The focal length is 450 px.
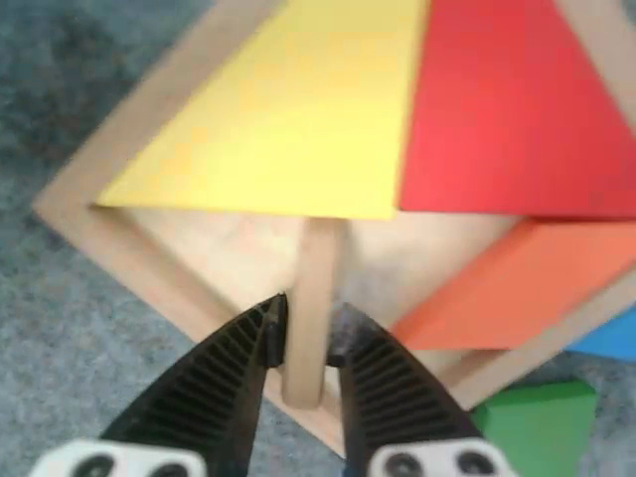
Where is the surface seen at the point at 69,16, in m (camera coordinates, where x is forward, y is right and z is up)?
(0.097, -0.052, 0.047)

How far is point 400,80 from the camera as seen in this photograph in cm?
9.4

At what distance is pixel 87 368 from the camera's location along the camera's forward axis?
13.1 centimetres

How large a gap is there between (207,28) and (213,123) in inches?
0.74

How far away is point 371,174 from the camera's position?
10.1cm

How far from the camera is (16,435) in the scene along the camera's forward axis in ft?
0.466

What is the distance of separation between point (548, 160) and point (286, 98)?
5.9 cm

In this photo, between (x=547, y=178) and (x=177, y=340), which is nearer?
(x=547, y=178)

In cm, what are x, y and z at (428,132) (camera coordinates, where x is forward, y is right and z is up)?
(9.8, 2.5, 2.2)

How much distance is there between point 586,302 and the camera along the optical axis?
0.379ft

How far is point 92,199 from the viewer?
104 millimetres

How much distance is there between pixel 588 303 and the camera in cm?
11.6

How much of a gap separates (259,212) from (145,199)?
26 mm

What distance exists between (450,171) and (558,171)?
24mm

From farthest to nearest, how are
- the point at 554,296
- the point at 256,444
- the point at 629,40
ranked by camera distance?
1. the point at 256,444
2. the point at 554,296
3. the point at 629,40

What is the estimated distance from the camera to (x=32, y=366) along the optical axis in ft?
0.432

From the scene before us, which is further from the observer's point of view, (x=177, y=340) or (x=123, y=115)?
(x=177, y=340)

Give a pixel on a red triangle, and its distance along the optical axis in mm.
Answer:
(497,110), 97 mm

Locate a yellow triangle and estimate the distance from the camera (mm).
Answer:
[299,119], 97 mm
